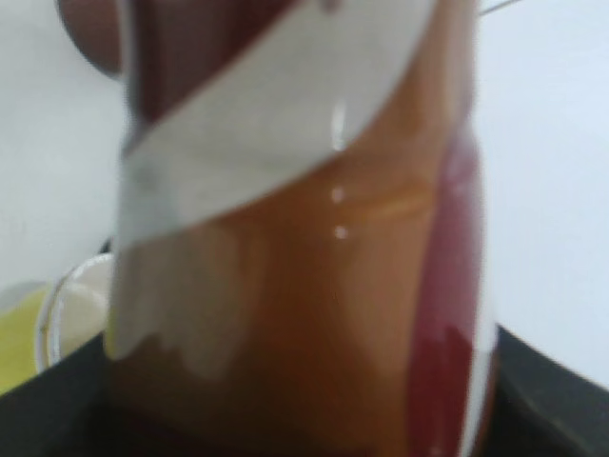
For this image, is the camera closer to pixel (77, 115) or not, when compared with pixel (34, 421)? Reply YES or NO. NO.
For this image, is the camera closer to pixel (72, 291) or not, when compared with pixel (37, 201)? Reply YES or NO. YES.
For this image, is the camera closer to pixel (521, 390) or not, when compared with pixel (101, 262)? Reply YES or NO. YES.
